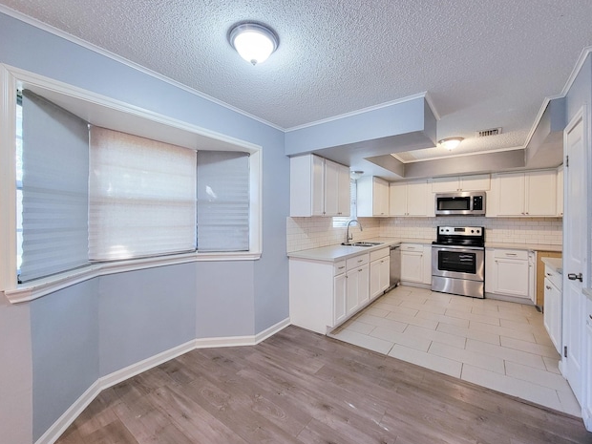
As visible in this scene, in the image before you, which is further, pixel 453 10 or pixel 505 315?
pixel 505 315

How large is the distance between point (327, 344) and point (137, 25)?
3060mm

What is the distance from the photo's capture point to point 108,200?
2112 millimetres

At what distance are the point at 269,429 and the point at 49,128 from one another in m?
2.45

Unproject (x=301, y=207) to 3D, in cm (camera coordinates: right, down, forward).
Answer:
(7, -18, 317)

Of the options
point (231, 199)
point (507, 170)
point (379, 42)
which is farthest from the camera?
point (507, 170)

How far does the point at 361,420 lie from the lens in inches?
67.7

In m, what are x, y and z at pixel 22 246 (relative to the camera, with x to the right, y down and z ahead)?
(-1.61, 0.15, 1.49)

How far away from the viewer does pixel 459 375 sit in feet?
7.19

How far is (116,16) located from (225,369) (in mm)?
2660

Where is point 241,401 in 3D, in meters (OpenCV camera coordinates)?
(-0.41, 1.34, 1.90)

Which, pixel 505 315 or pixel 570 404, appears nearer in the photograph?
pixel 570 404

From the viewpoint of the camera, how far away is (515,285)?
3974 millimetres

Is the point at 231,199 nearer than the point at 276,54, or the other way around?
the point at 276,54

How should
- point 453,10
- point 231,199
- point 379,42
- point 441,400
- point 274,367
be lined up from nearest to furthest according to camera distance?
point 453,10, point 379,42, point 441,400, point 274,367, point 231,199

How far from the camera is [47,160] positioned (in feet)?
5.44

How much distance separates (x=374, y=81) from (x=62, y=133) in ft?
7.70

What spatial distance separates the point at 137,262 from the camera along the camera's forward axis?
218 centimetres

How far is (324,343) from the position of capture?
277 cm

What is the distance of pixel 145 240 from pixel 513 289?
5175mm

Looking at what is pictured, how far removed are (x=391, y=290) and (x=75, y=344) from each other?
14.4 feet

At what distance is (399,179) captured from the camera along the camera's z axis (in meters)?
5.12

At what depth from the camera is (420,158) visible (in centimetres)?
458
